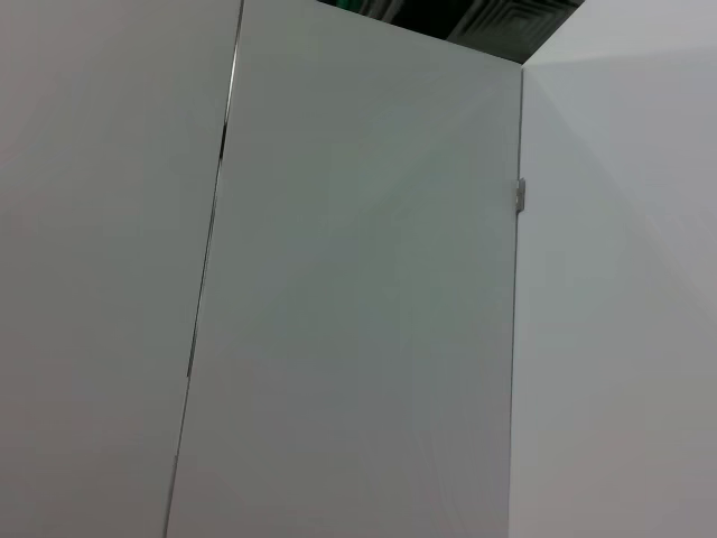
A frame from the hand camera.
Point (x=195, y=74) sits 71 centimetres from the camera.
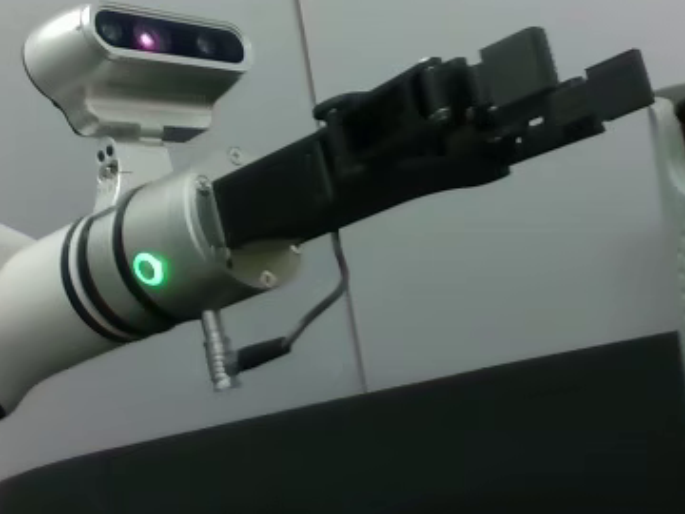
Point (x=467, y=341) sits 78 centimetres from the camera.
